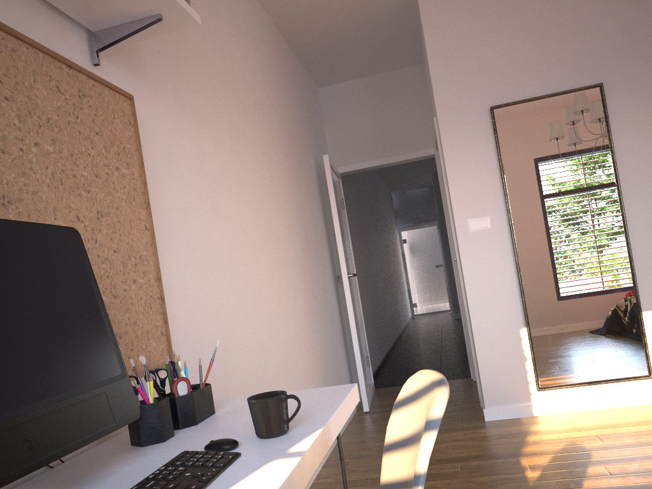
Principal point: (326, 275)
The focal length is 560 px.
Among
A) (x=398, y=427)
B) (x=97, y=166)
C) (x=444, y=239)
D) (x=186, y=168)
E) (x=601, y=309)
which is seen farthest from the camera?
(x=444, y=239)

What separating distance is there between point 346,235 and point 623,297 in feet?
7.61

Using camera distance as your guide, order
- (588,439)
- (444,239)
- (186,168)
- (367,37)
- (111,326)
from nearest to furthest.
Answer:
1. (111,326)
2. (186,168)
3. (588,439)
4. (367,37)
5. (444,239)

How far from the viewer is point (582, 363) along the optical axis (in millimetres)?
3557

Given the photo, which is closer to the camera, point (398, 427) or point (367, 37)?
point (398, 427)

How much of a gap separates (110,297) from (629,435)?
2771 millimetres

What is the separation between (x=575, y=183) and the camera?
3554 mm

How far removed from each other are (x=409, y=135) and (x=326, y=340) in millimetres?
2264

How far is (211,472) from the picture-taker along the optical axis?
36.9 inches

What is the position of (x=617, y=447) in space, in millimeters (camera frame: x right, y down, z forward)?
(1470, 868, 2838)

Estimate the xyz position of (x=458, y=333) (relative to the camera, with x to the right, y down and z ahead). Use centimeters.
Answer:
(204, 89, 866)

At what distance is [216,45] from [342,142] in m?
2.73

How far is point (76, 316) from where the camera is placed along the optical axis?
107cm

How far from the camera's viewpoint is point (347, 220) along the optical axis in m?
5.34

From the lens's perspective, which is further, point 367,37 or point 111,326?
point 367,37

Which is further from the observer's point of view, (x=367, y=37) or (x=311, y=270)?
(x=367, y=37)

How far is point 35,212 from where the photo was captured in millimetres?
1221

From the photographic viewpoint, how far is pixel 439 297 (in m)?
13.0

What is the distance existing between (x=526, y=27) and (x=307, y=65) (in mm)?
1869

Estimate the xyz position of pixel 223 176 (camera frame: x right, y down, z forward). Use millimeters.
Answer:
(-457, -440, 2507)

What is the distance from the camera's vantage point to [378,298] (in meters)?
7.38

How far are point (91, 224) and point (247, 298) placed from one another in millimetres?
1195

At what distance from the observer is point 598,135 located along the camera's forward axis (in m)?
3.53
